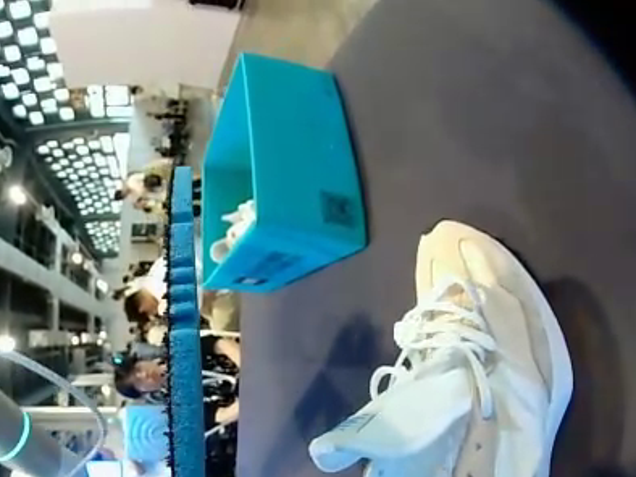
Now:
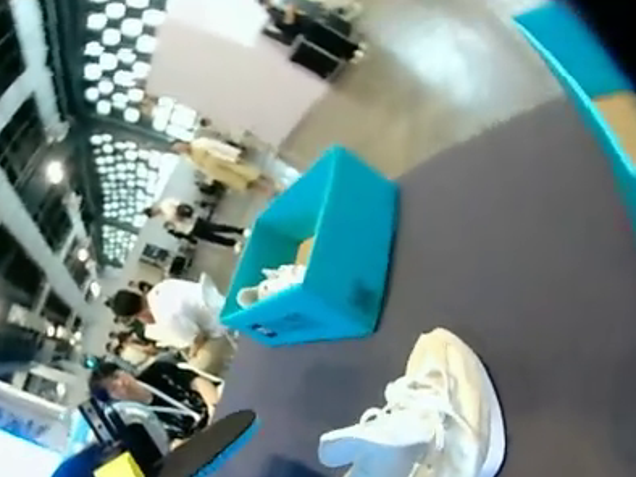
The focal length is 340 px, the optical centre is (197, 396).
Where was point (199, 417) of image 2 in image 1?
[234, 380]
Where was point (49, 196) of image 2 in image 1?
[21, 218]
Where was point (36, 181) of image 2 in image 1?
[3, 211]
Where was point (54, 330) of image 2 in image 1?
[78, 338]
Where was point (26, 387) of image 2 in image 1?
[72, 401]
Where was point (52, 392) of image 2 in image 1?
[99, 396]
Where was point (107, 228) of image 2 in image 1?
[90, 225]
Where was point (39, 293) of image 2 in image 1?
[50, 310]
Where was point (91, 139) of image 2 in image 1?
[38, 151]
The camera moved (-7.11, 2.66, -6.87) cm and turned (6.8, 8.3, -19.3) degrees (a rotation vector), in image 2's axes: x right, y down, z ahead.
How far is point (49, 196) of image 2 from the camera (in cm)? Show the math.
In image 1: (21, 218)
Lens distortion: too large to triangulate
Depth ≈ 631.6 cm
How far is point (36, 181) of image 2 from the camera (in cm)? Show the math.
In image 1: (3, 211)
Lens distortion: too large to triangulate
Depth ≈ 569.4 cm
